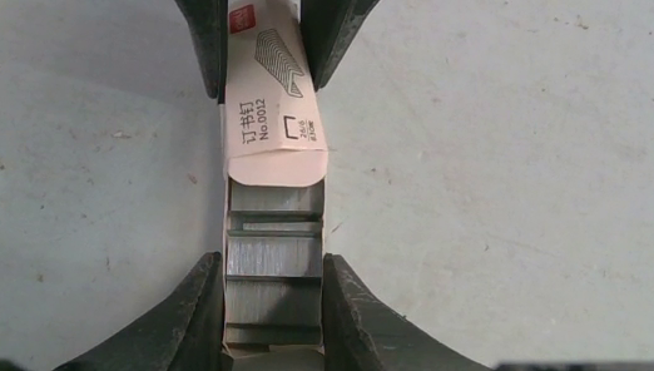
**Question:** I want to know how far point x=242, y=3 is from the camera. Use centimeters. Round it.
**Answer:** It's about 17 cm away.

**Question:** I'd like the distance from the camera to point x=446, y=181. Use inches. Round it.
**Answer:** Its depth is about 7 in.

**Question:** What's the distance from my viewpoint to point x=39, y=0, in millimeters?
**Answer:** Close to 190 mm.

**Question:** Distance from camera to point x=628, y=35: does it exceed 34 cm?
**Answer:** no

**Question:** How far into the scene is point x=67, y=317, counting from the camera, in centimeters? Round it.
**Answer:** Approximately 14 cm.

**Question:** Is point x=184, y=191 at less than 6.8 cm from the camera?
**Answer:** no

